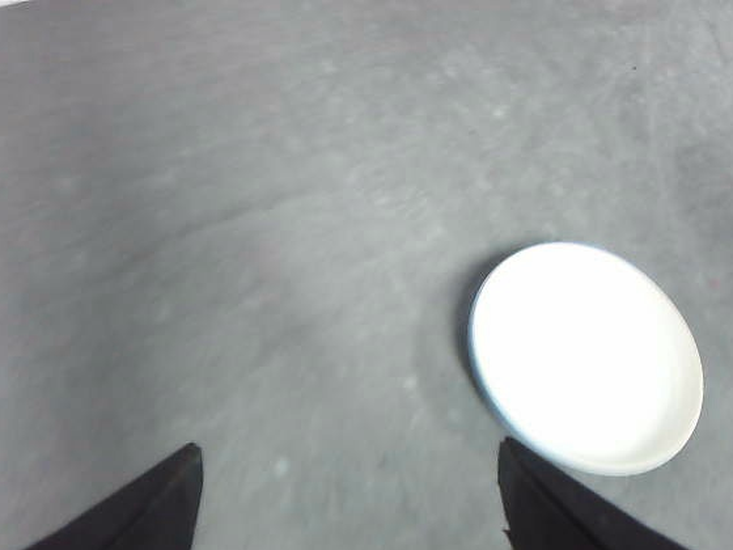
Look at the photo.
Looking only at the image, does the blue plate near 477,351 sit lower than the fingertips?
no
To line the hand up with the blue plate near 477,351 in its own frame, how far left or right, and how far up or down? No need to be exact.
right 0.10 m, down 0.13 m
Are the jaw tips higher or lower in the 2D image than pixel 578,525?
higher
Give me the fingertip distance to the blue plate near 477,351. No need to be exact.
0.38 m
